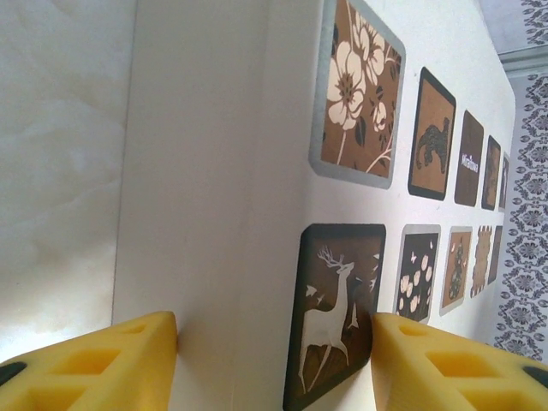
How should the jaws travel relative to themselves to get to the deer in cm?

right: 1.1 cm, up: 1.9 cm, back: 1.6 cm

